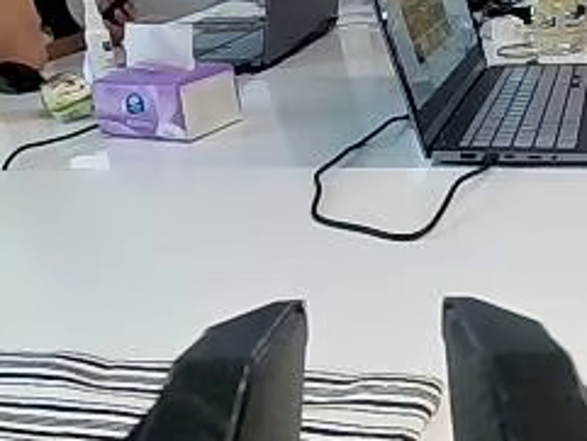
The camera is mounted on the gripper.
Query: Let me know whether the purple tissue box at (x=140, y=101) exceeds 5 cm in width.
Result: Yes.
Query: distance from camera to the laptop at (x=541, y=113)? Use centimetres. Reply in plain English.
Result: The z-distance from the camera to the laptop at (x=541, y=113) is 70.3 cm.
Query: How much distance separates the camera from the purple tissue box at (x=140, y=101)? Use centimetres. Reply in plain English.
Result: From the viewpoint of this photo, the purple tissue box at (x=140, y=101) is 74.6 cm away.
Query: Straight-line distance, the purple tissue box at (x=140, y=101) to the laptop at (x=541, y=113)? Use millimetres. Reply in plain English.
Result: The distance separating the purple tissue box at (x=140, y=101) and the laptop at (x=541, y=113) is roughly 399 mm.
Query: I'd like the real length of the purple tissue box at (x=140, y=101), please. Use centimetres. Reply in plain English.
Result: The longest visible dimension of the purple tissue box at (x=140, y=101) is 14.4 cm.
